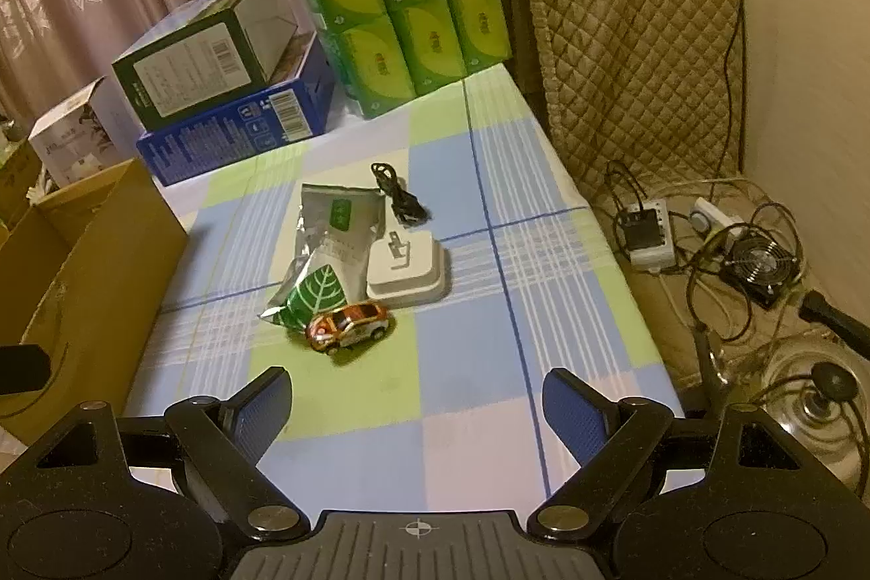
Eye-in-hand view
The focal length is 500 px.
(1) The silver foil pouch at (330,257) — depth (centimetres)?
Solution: I'd estimate 41.7 cm.
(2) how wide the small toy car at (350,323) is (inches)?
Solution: Probably around 1.3 in.
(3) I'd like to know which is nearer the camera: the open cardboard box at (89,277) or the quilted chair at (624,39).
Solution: Closer: the open cardboard box
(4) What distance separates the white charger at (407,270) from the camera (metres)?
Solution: Around 0.396 m.
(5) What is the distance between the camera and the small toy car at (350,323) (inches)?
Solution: 14.6 in from the camera.
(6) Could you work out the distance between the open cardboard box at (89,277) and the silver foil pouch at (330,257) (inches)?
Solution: ~9.2 in
